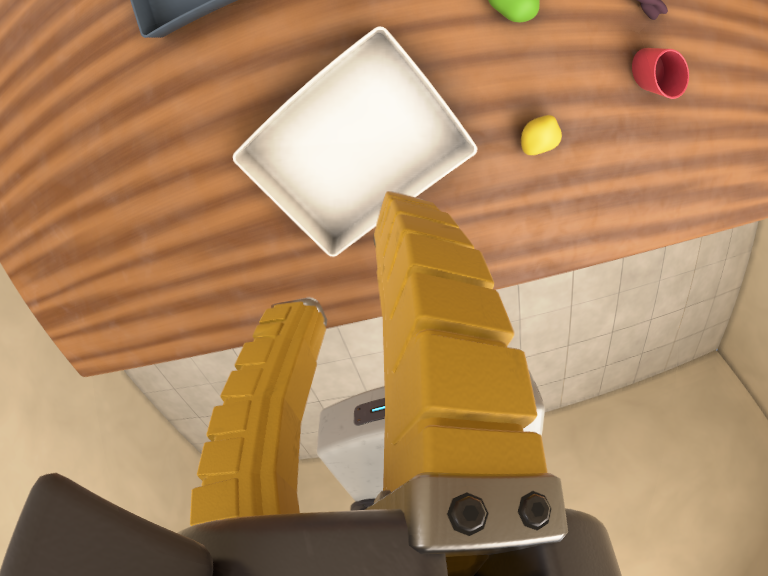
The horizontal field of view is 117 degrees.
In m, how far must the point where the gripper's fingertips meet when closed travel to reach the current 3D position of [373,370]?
1.65

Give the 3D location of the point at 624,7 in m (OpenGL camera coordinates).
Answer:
(0.282, 0.329, -0.291)

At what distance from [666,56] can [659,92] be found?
0.06 meters

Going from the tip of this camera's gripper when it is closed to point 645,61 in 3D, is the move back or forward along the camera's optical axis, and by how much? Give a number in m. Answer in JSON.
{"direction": "forward", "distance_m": 0.162}

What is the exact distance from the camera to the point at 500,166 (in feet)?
1.35

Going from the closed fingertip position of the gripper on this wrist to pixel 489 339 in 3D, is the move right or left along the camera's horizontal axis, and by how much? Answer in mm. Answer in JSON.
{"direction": "right", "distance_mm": 19}

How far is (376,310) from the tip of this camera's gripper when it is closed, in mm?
383

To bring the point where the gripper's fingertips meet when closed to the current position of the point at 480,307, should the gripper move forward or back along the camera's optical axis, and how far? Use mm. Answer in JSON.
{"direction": "back", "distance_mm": 81}

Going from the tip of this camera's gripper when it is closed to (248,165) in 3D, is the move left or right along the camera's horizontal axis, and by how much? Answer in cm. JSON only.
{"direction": "left", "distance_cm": 14.1}

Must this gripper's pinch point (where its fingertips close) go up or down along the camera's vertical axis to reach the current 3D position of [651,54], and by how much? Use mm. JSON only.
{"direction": "up", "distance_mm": 269}

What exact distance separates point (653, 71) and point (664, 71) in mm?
70

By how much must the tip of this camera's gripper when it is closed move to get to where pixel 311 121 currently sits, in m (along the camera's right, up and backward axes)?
(-0.075, 0.184, -0.232)

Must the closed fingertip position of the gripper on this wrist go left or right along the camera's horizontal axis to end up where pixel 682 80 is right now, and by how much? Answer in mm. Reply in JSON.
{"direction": "right", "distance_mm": 357}

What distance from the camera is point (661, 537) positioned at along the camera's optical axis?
118.9 cm

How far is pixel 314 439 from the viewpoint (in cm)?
206.9

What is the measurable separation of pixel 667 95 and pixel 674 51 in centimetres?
5.5

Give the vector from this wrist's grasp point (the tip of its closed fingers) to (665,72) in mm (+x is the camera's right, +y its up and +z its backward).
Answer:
(354, 274, -183)

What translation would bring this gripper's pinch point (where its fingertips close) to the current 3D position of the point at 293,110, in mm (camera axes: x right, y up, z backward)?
(-94, 195, -224)

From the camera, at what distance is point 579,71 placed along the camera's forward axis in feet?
1.13

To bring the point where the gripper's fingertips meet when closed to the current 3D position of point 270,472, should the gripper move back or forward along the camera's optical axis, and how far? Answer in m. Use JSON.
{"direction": "back", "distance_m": 0.058}
